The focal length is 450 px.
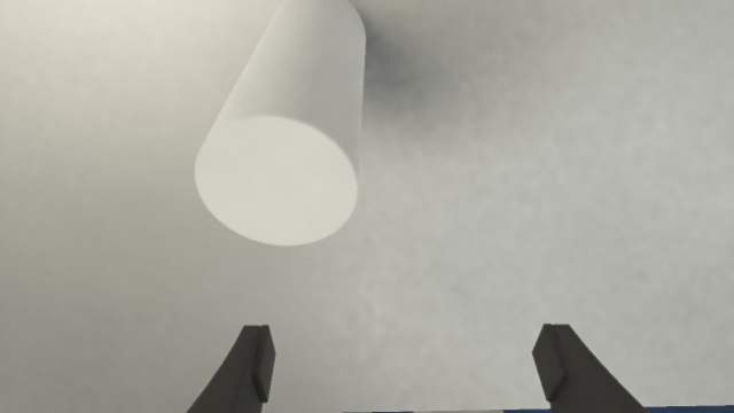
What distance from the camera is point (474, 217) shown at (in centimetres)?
19.3

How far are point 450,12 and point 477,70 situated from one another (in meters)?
0.022

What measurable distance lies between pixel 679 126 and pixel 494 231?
3.04 inches

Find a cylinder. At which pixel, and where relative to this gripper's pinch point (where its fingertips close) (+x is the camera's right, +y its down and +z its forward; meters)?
(290,129), offset (-0.024, -0.050, -0.049)

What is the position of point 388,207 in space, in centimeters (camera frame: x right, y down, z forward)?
(0.9, 0.0, 19.0)

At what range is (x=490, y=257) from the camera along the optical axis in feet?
0.684

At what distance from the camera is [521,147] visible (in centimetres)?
17.1

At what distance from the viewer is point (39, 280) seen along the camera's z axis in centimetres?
22.4

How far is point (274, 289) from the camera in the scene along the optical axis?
0.740 feet

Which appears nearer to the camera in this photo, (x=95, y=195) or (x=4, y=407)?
(x=95, y=195)

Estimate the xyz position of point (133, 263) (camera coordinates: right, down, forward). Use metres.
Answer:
(-0.110, 0.027, 0.215)

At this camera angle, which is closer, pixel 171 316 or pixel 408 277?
pixel 408 277

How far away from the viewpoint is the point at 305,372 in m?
0.274

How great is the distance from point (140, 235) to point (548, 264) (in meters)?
0.186

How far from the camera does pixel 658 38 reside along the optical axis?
144 mm

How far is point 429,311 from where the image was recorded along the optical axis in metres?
0.235

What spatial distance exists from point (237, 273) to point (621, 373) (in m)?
0.228

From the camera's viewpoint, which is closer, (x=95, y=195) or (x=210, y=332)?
(x=95, y=195)
